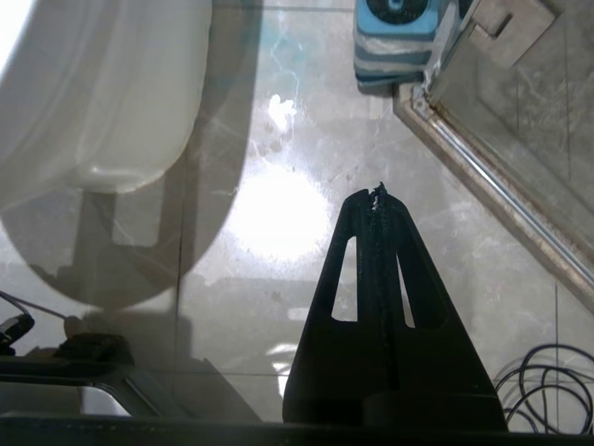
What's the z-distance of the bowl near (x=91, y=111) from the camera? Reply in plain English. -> Around 38.7 cm.
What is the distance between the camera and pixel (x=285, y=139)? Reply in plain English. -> The depth is 64.4 cm.
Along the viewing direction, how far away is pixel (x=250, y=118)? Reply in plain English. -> Looks like 65.5 cm.
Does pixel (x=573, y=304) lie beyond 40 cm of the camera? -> Yes.
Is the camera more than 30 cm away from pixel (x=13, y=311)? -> Yes.
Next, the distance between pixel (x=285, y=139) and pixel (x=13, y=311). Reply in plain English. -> My estimate is 50.0 cm.
